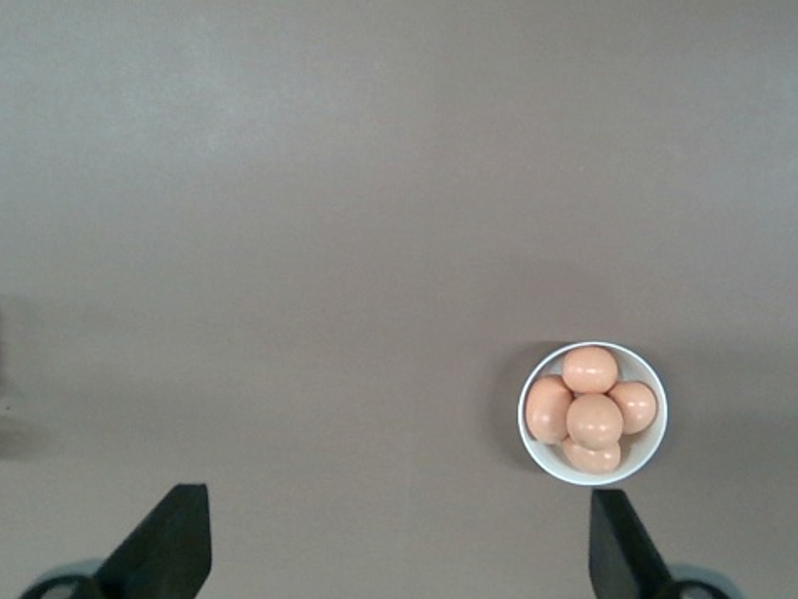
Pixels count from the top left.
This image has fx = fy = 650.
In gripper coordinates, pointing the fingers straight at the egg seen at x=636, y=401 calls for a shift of 162 millimeters right and 86 millimeters down.
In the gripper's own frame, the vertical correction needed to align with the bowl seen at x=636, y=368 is 64 millimeters down.
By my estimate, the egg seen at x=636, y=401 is 509 millimeters from the camera.
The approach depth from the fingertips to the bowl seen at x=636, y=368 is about 352 millimeters.
